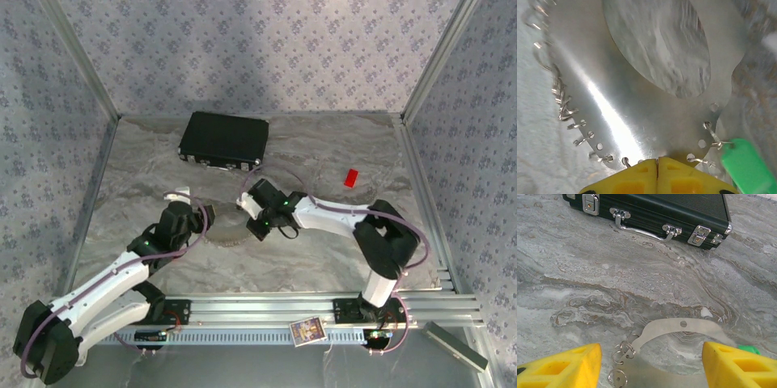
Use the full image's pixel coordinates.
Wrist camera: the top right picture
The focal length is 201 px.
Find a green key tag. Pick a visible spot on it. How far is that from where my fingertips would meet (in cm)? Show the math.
Where the fingertips would meet: pixel (657, 168), depth ≈ 9.3 cm
Green key tag: pixel (745, 172), depth ≈ 12.3 cm
Ahead = object depth − fingertip depth = 12.3 − 9.3 = 3.0 cm
Right of the fingertips ≈ 5.5 cm
Down from the fingertips ≈ 1.4 cm
Straight-line distance = √(ahead² + right² + down²) = √(3.0² + 5.5² + 1.4²) = 6.4 cm
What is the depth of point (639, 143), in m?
0.13
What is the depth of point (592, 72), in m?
0.14
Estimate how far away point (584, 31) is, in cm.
14.7
